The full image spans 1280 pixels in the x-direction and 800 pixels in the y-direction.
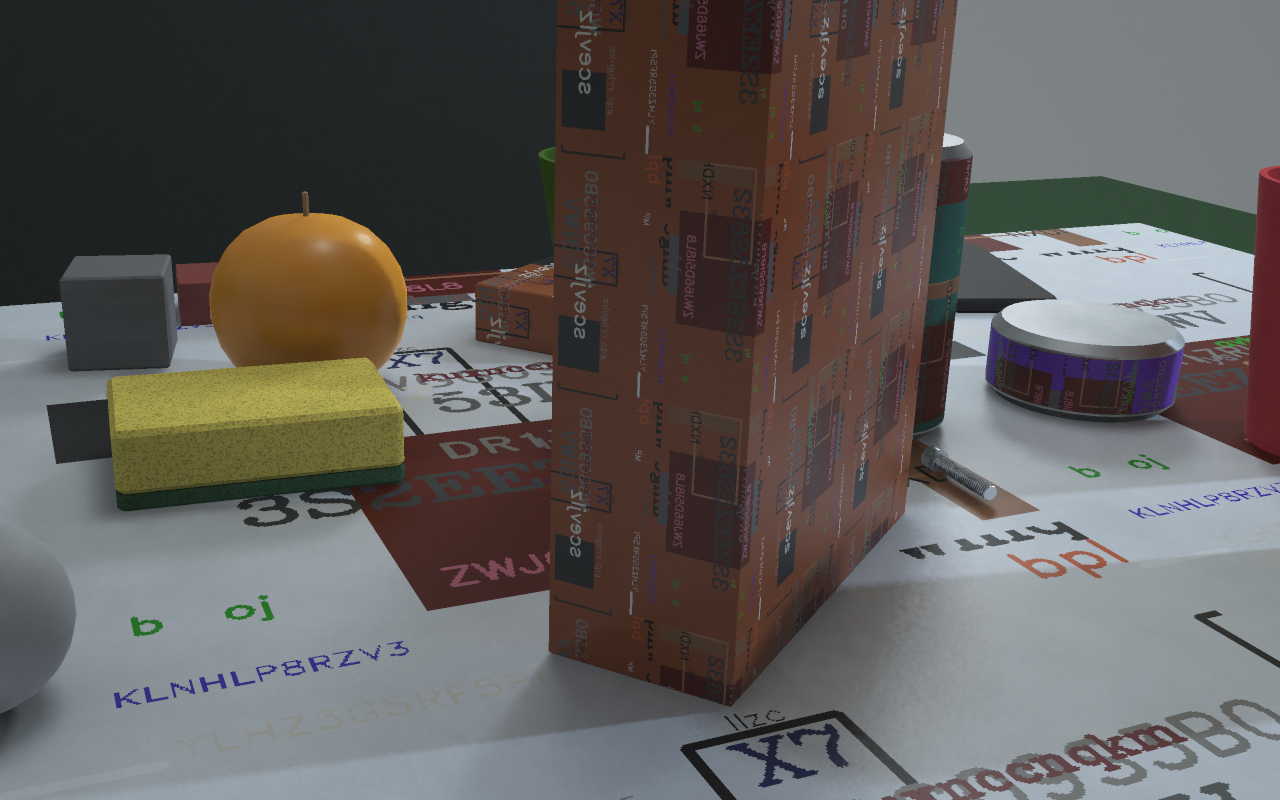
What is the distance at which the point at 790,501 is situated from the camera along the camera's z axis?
39.3 centimetres

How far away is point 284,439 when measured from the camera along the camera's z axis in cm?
50.1

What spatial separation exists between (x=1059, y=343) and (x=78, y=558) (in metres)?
0.403

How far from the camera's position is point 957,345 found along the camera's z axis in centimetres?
71.9

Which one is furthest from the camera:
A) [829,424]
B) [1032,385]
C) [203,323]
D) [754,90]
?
[203,323]

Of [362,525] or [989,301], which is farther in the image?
[989,301]

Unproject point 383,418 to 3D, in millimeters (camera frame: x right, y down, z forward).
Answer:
(-94, 7, 512)

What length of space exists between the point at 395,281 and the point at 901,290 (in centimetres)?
23.9

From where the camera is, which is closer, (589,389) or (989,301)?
(589,389)

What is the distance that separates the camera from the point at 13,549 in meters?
0.352

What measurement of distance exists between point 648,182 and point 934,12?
0.138m

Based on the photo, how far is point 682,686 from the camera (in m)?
0.386

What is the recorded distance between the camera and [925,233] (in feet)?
1.530

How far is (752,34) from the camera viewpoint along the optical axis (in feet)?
1.064

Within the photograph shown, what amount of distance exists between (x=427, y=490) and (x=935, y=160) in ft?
0.709

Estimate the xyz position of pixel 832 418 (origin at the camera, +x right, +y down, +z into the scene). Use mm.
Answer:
(57, 5, 413)

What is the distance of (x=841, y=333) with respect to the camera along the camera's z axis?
406 millimetres
